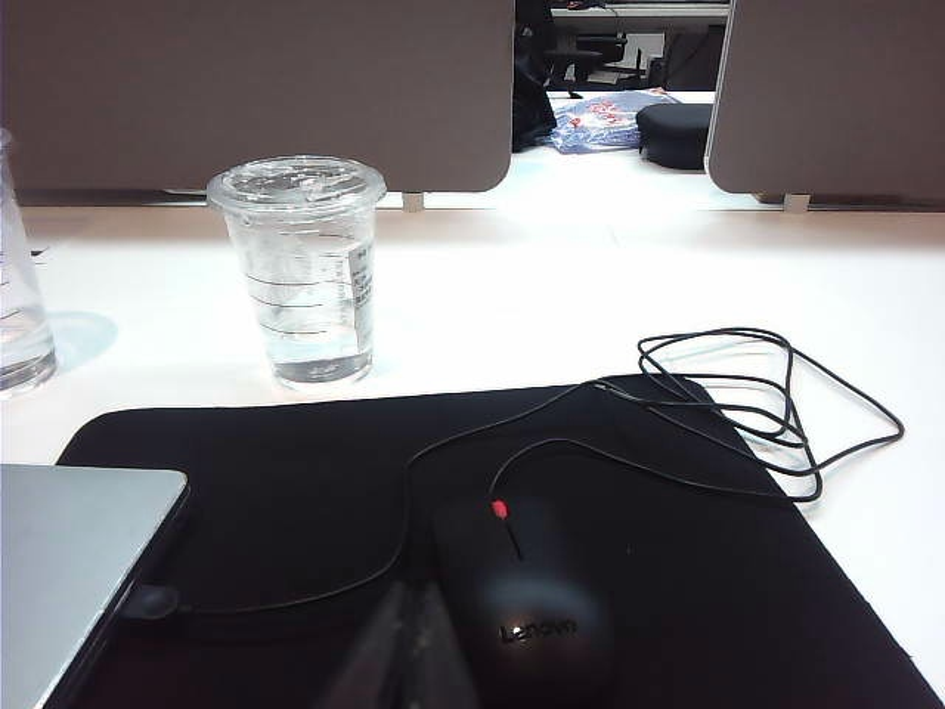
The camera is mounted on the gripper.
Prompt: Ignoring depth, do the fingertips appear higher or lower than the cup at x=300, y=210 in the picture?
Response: lower

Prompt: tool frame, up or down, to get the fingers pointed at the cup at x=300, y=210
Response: down

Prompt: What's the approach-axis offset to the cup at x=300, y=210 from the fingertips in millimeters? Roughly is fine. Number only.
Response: 270

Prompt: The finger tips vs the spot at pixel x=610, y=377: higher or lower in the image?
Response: lower

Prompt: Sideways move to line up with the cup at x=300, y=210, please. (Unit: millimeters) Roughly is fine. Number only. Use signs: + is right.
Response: -90

